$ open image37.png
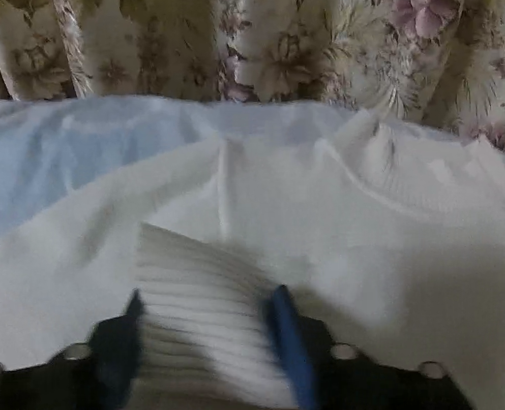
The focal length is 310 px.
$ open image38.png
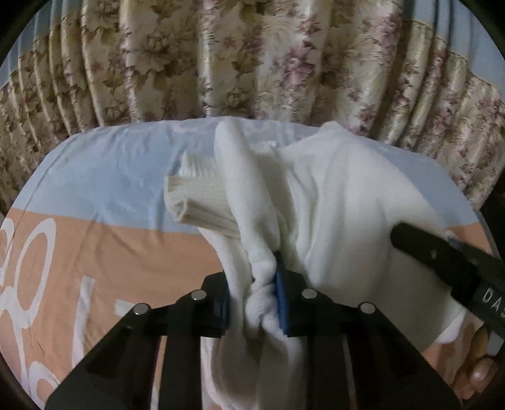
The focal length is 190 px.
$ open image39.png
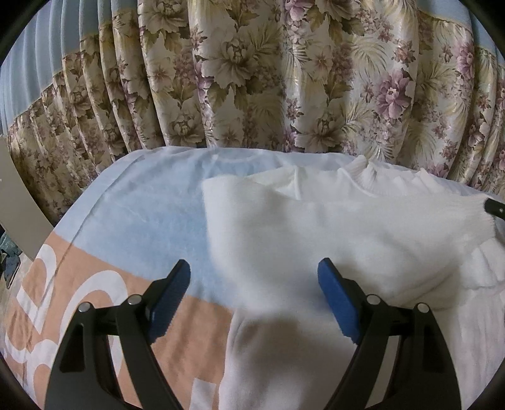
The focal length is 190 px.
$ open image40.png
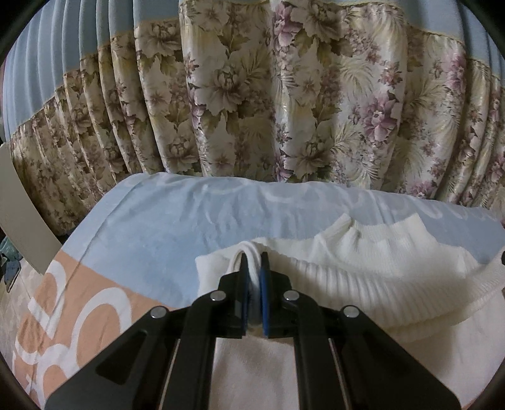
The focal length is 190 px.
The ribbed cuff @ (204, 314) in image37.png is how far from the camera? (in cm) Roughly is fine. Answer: 10 cm
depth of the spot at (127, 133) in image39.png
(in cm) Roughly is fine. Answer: 50 cm
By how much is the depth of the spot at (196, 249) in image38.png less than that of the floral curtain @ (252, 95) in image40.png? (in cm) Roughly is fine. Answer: 31 cm
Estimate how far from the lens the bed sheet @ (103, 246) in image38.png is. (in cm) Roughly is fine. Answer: 15 cm
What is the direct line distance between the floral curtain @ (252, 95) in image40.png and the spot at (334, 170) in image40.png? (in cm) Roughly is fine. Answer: 33 cm
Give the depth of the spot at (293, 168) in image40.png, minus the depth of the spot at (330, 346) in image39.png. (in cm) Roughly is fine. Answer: 42 cm
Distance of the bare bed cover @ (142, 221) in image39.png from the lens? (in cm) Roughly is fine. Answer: 20 cm
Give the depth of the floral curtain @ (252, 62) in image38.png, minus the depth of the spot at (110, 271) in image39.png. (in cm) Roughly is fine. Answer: 29 cm
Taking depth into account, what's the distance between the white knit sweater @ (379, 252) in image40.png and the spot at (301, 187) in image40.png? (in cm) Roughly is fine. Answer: 16 cm
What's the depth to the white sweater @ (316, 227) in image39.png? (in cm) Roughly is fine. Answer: 18 cm
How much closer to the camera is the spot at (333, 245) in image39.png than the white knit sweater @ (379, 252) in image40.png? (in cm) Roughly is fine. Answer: 4 cm
